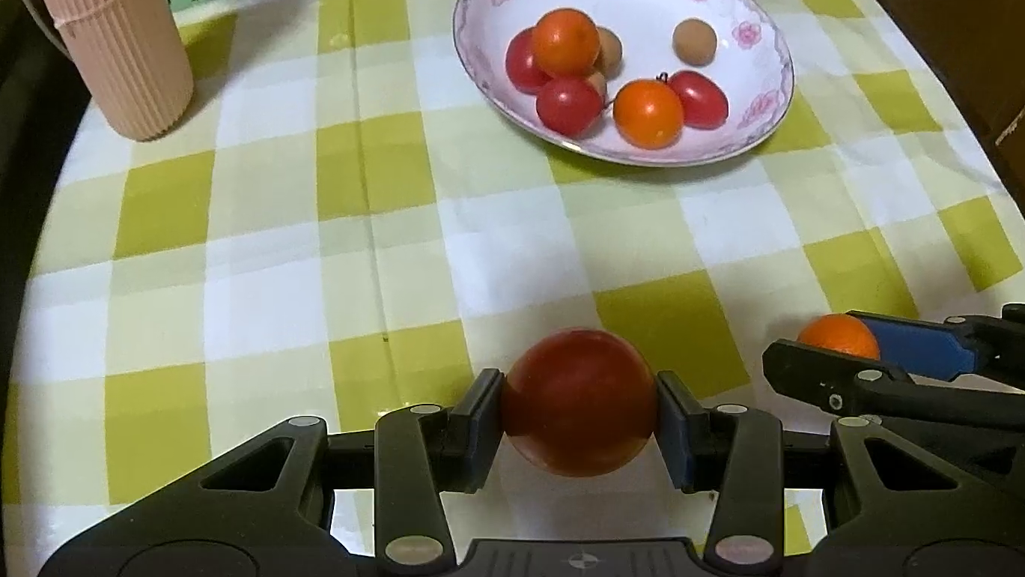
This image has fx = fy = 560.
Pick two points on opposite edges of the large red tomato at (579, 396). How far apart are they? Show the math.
Physical span ≈ 3.8 cm
Edge pixels: (579, 329), (579, 477)
Apparent span = 477 - 329 = 148 px
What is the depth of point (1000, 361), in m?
0.141
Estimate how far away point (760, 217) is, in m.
0.270
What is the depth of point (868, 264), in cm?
26.7
